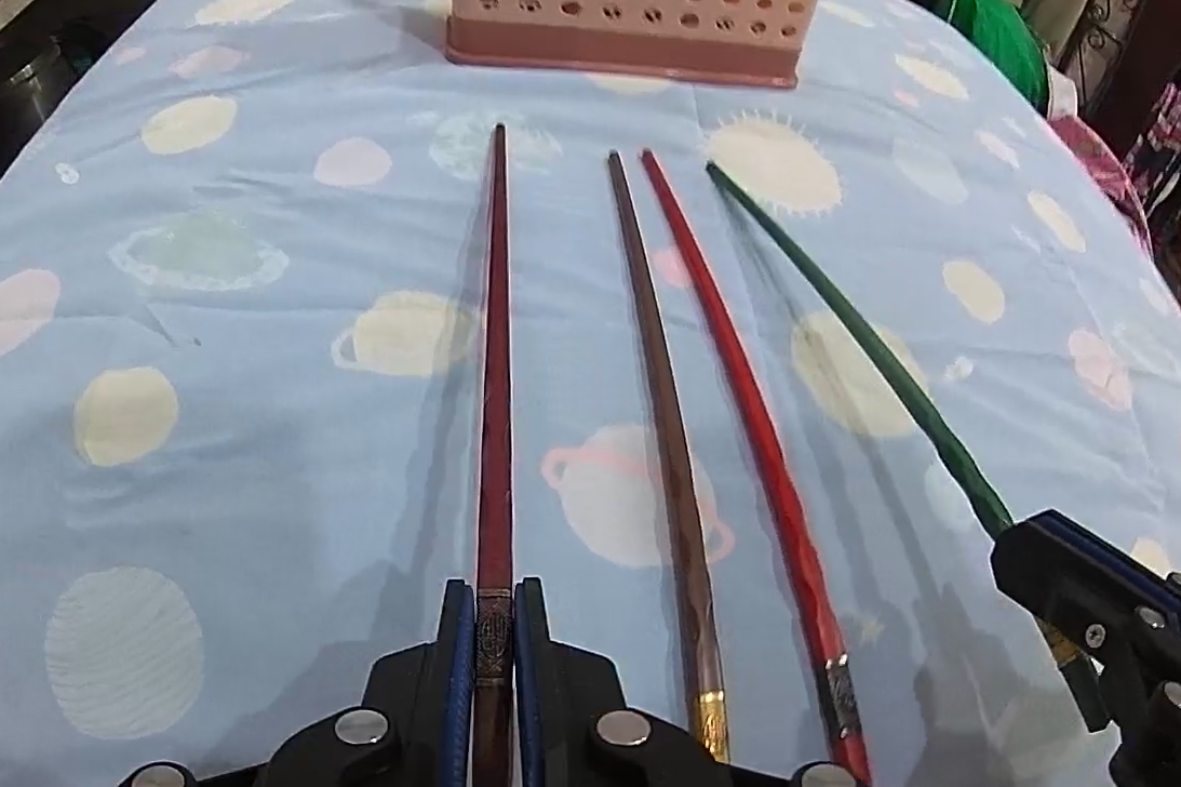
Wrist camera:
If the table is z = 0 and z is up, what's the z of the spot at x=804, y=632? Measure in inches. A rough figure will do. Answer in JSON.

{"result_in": 0}

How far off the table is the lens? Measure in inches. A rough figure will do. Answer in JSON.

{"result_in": 6}

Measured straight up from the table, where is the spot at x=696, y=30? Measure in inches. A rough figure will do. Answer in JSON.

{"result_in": 1}

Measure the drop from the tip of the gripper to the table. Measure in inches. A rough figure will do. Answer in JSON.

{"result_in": 1}

